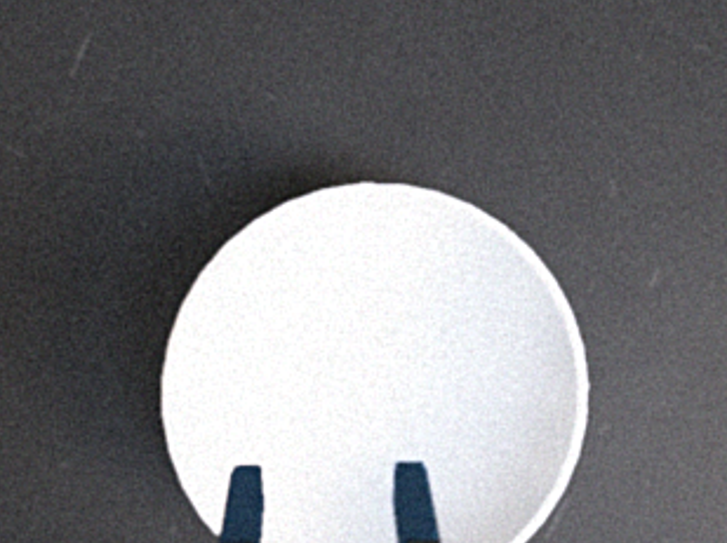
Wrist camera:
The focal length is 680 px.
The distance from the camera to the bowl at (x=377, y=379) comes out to 33.5 centimeters.
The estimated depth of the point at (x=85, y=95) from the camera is 33.4 centimeters.
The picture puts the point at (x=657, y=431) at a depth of 34.5 centimeters.
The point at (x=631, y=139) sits 34.6 centimeters from the camera.
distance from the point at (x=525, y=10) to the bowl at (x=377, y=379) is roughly 19.1 centimeters
